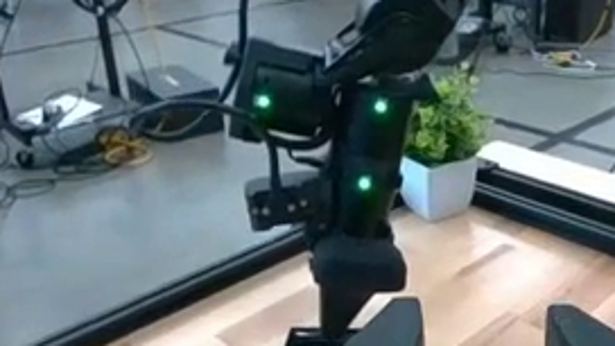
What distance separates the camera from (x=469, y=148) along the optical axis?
760mm

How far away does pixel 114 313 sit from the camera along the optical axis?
0.649 m

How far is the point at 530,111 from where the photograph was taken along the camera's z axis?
345.6 cm

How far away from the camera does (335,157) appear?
549mm

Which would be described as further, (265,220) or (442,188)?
(442,188)

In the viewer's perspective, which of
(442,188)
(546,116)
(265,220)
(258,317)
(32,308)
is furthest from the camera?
(546,116)

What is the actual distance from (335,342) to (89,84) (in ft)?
11.574

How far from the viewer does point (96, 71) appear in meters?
4.080

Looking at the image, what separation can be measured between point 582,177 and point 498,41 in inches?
143.38

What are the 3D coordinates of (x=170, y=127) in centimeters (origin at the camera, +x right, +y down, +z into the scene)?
(-62.1, -20.8, 359.6)

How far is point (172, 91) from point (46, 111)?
1.817ft

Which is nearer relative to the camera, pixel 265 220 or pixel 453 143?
pixel 265 220

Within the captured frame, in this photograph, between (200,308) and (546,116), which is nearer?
(200,308)

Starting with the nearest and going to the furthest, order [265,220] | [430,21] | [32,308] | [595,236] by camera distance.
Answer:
[430,21] < [265,220] < [595,236] < [32,308]

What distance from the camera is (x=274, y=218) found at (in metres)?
0.553

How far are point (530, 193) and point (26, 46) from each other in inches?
163.68

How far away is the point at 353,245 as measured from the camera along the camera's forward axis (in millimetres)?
512

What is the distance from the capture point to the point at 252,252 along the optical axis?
0.733 meters

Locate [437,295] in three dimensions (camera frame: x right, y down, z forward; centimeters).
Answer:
(11.9, 11.1, 65.3)

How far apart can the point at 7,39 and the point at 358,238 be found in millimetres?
4321

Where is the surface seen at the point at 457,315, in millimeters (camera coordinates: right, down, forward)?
(131, 124, 620)

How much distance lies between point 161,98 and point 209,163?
0.455 metres

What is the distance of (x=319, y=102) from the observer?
53.1 cm
